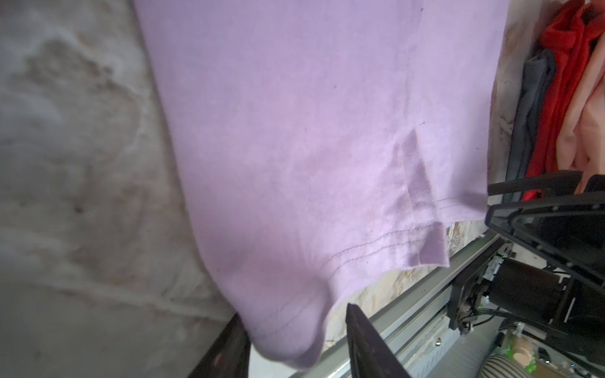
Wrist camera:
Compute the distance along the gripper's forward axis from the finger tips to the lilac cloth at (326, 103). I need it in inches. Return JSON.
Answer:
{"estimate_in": 1.1}
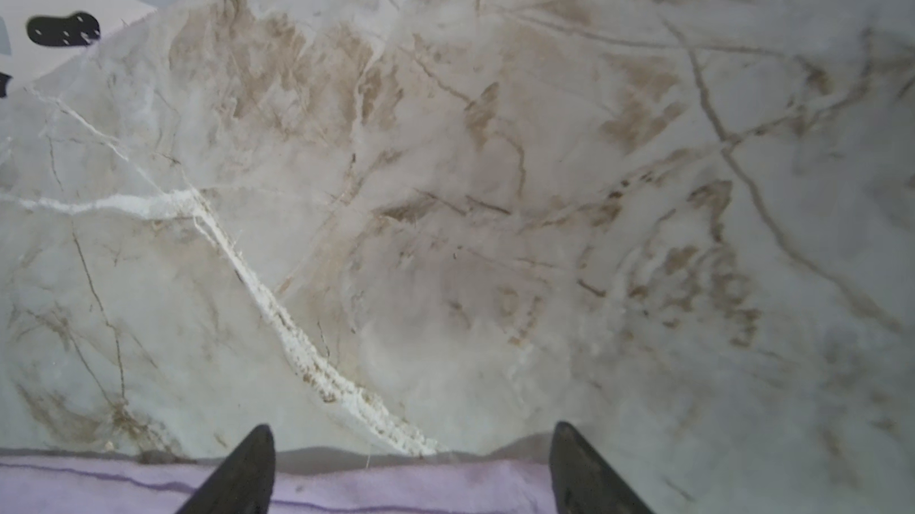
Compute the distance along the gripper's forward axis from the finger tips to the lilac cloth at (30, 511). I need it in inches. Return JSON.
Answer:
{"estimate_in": 1.9}
